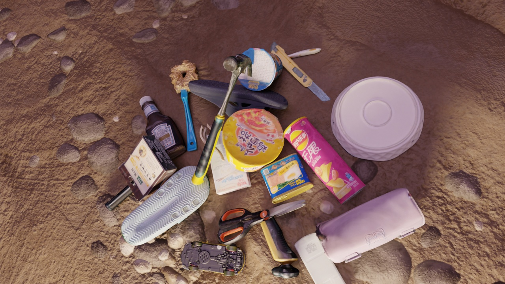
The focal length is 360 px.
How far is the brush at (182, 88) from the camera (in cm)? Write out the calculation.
Edge pixels: (176, 65), (196, 149)
True span parallel to the image plane: about 23.4 cm
Apparent span = sqrt((196 - 176)^2 + (149 - 65)^2) = 86 px
Depth = focal length * true span / apparent span = 360 * 23.4 / 86 = 98.0 cm
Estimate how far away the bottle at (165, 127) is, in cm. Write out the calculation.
Edge pixels: (139, 102), (186, 151)
True span parallel to the image plane: about 18.3 cm
Apparent span = sqrt((186 - 139)^2 + (151 - 102)^2) = 68 px
Depth = focal length * true span / apparent span = 360 * 18.3 / 68 = 96.9 cm
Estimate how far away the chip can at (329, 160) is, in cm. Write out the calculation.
Edge pixels: (291, 123), (354, 195)
True span parallel to the image plane: about 21.8 cm
Apparent span = sqrt((354 - 291)^2 + (195 - 123)^2) = 96 px
Depth = focal length * true span / apparent span = 360 * 21.8 / 96 = 81.8 cm
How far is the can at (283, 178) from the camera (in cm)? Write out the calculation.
Edge pixels: (266, 187), (304, 170)
True span parallel to the image plane: about 9.8 cm
Apparent span = sqrt((304 - 266)^2 + (187 - 170)^2) = 42 px
Depth = focal length * true span / apparent span = 360 * 9.8 / 42 = 84.0 cm
